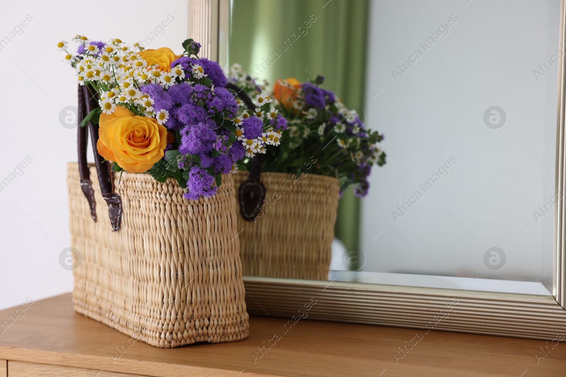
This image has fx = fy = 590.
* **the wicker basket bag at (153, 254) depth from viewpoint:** 26 in
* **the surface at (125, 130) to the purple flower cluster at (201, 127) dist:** 3 in
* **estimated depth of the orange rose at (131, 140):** 25 in
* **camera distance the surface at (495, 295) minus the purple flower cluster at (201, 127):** 4 in
